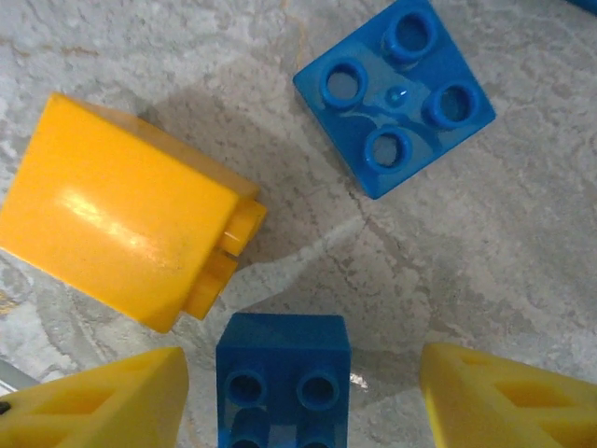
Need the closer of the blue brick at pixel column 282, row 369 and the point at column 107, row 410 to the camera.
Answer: The point at column 107, row 410.
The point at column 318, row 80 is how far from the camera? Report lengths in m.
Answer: Around 0.075 m.
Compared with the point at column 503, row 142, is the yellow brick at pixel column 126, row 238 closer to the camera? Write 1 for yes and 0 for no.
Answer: 1
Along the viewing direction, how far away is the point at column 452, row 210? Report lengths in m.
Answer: Around 0.097 m.
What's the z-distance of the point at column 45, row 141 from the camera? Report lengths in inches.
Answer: Around 2.6 in.
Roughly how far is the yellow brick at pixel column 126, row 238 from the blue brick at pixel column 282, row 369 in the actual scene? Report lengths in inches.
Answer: Around 1.8 in.
